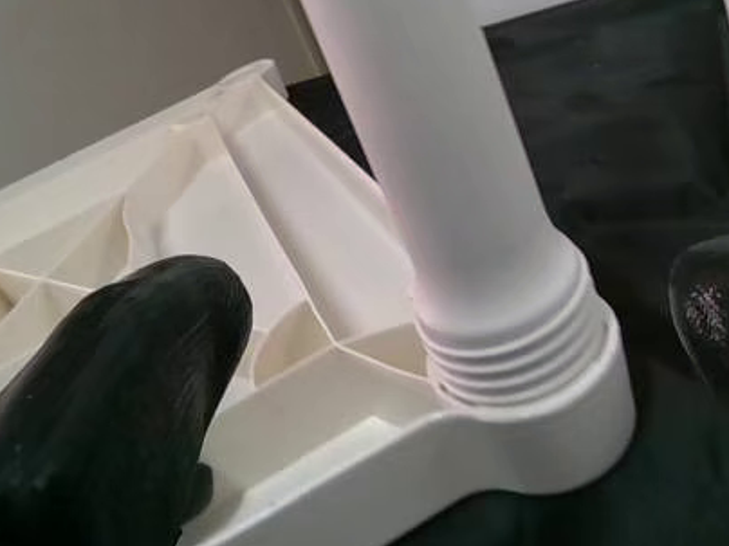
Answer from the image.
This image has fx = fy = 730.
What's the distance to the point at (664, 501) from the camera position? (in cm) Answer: Roughly 18.6 centimetres.
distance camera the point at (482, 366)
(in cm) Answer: Roughly 19.0 centimetres.
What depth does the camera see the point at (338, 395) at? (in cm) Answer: Roughly 21.9 centimetres.
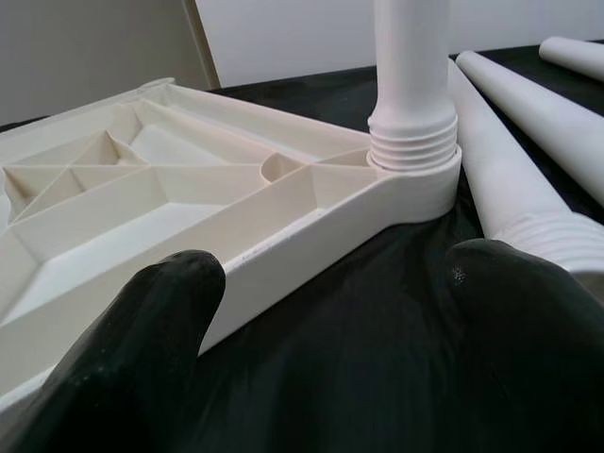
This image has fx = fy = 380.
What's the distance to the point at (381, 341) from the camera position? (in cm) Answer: Roughly 13.9 centimetres.
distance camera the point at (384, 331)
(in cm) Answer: Roughly 14.2 centimetres.
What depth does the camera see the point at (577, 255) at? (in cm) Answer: Roughly 10.9 centimetres.
